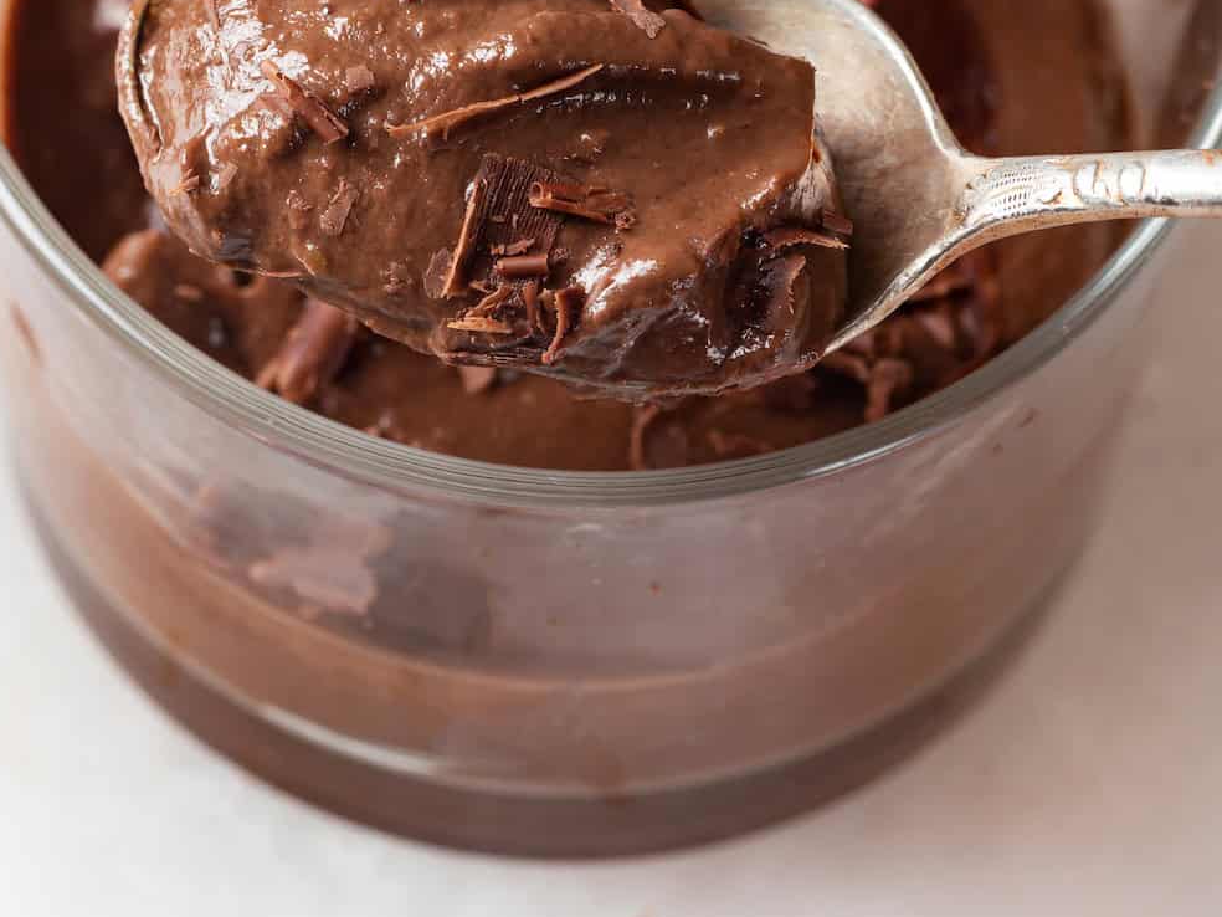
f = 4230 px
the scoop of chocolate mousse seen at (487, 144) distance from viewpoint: 24.5 cm
